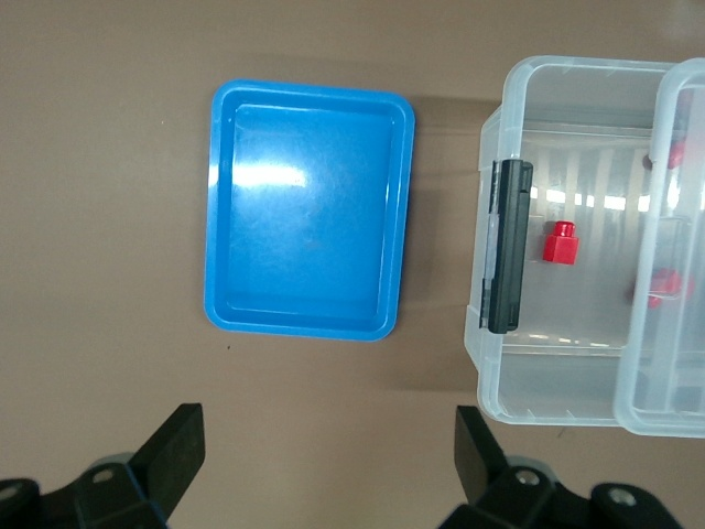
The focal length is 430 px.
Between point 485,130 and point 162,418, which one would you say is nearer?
point 485,130

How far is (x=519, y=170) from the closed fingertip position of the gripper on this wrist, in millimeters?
348

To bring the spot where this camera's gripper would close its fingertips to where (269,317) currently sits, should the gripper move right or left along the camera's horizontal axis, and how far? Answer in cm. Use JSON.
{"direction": "left", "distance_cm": 11.2}

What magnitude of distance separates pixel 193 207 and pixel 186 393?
0.885 feet

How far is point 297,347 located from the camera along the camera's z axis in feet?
2.02

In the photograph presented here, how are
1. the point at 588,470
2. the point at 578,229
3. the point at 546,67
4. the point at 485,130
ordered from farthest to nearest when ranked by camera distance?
the point at 588,470 → the point at 578,229 → the point at 485,130 → the point at 546,67

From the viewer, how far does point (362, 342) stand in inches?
24.23

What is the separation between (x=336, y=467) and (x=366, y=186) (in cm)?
41.8

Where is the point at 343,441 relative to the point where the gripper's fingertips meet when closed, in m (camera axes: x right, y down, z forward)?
(-0.009, 0.194, 0.471)

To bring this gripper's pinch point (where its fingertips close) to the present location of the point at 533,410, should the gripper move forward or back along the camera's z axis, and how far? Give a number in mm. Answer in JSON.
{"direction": "forward", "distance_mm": 296}

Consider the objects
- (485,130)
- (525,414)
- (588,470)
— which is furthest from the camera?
(588,470)

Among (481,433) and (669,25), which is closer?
(481,433)

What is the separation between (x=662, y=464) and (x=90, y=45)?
3.350ft

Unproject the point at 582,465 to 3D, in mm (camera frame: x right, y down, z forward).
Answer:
(349, 303, 652)

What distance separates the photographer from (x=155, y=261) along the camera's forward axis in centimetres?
59.4

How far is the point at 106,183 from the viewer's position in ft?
1.90

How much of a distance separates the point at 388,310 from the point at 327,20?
0.39 meters

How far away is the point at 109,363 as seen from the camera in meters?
0.61

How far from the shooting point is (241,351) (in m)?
0.61

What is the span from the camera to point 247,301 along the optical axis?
60.5 cm

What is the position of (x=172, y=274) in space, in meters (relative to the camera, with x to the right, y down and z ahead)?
(-0.258, 0.008, 0.597)

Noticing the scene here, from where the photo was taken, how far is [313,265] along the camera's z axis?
0.60m

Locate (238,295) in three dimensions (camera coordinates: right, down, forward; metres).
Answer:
(-0.166, 0.038, 0.603)

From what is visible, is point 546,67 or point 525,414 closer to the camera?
point 546,67

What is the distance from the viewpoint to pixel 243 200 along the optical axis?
1.921ft

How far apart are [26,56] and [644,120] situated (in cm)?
81.9

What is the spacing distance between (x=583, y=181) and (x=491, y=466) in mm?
582
